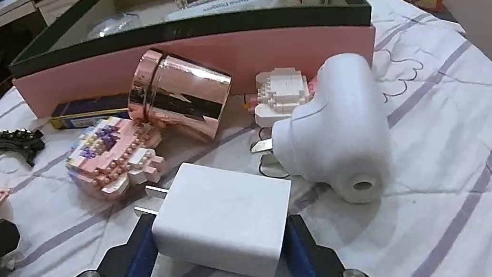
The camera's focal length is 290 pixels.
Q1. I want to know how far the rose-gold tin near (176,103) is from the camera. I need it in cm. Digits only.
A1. 15.3

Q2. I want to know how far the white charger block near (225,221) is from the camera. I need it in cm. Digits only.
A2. 10.7

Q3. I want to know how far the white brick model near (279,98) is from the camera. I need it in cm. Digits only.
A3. 15.3

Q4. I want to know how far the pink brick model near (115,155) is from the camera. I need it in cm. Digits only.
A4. 15.0

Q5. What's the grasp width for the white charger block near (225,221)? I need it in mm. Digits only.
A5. 41

